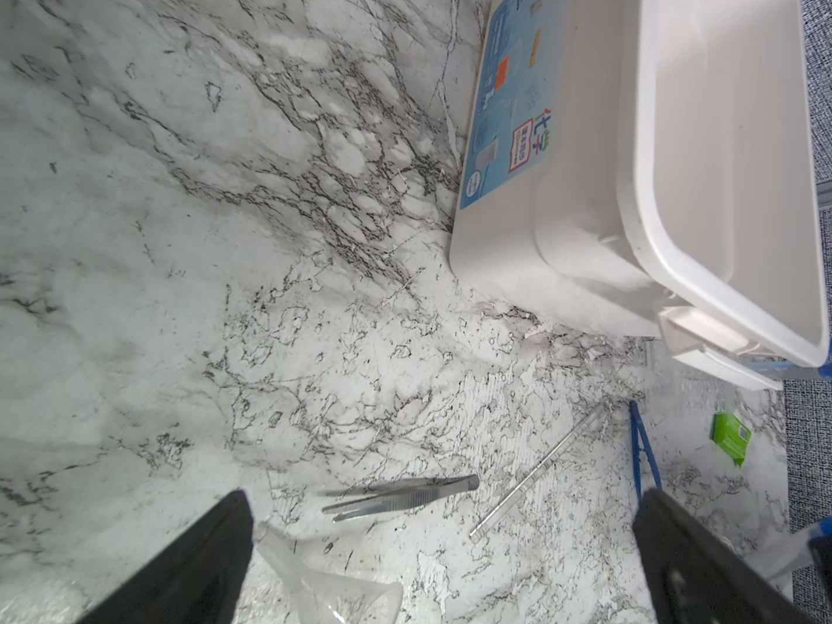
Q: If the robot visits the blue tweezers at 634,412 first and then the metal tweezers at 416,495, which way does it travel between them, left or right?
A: left
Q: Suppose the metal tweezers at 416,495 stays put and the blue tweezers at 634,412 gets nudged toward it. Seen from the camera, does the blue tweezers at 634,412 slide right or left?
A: left
